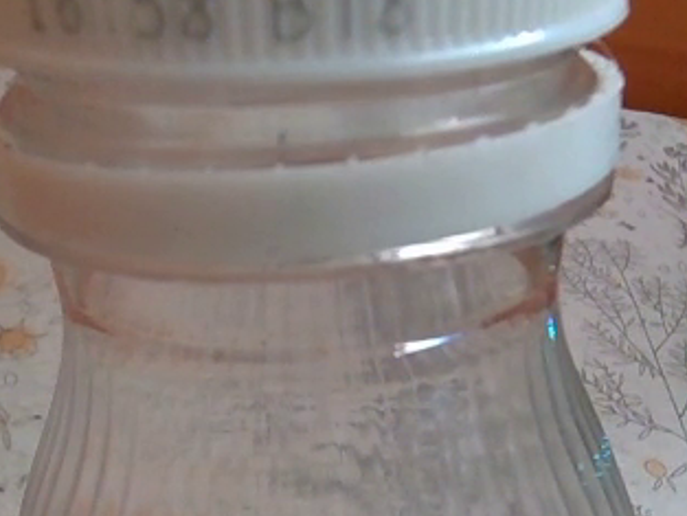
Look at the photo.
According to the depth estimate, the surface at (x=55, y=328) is 337 millimeters from the camera.
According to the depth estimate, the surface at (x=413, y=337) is 62 millimeters from the camera.
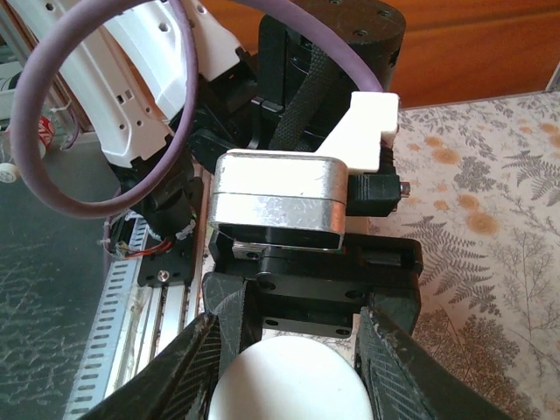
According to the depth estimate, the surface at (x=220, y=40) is 231 millimeters from the camera.
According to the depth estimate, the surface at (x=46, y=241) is 505 millimeters from the camera.
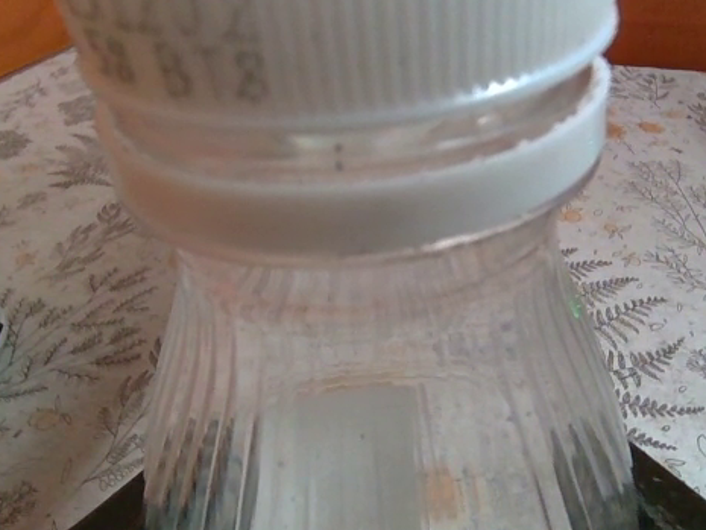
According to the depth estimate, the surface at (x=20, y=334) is 303 millimeters from the camera.
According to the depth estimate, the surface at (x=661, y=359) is 267 millimeters from the camera.
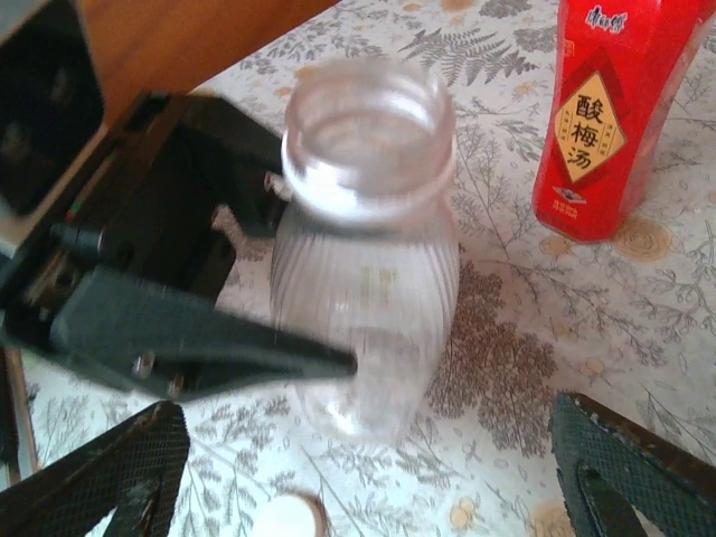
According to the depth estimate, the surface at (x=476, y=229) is 340 millimeters from the camera.
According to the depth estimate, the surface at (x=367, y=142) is 97 millimeters from the camera.
